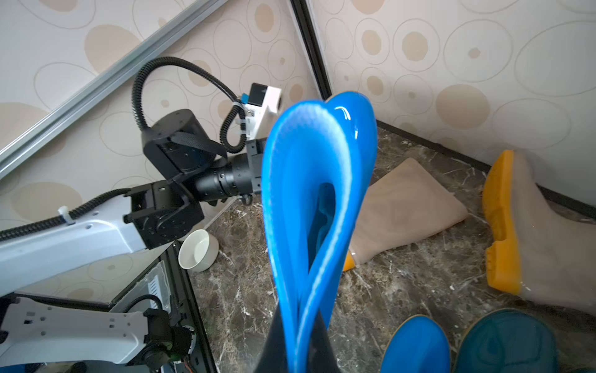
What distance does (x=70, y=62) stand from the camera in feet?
1.314

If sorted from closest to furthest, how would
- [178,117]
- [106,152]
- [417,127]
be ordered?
[178,117], [106,152], [417,127]

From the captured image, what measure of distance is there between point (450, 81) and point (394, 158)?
0.195 m

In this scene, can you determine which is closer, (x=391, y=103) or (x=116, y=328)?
(x=116, y=328)

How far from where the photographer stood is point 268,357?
6.1 cm

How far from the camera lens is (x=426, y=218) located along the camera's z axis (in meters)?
0.429

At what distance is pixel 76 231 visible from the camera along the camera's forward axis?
23.6cm

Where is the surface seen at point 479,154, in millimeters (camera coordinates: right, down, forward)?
(429, -66, 489)

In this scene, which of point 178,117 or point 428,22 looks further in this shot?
point 428,22

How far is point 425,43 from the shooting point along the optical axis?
0.421m

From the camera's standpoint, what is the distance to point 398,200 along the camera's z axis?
46.5 centimetres

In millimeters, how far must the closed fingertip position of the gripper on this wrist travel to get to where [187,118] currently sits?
236

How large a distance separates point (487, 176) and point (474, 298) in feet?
0.753

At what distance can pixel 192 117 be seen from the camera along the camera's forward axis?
0.822 feet

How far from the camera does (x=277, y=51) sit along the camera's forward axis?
625 mm

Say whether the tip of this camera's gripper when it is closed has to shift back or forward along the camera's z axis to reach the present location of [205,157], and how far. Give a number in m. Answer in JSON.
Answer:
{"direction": "forward", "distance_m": 0.167}

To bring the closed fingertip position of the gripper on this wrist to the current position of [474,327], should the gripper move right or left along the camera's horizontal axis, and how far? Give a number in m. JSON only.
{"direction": "right", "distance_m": 0.278}

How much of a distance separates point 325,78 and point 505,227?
0.622m

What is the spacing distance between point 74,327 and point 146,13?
1.792 feet

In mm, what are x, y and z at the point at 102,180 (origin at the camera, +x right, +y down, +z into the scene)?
(-484, -11, 518)

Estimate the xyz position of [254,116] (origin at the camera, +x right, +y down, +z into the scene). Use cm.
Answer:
(-6.1, -9.1, 29.6)

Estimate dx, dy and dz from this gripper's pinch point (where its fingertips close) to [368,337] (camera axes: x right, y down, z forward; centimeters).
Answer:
(13.3, 21.2, 29.1)

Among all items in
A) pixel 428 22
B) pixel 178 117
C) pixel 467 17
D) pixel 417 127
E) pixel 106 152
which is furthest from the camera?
pixel 417 127

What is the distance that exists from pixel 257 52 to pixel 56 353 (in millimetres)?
686

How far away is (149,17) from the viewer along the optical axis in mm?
436

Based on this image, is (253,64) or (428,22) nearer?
(428,22)

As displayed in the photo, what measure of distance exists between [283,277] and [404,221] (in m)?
0.439
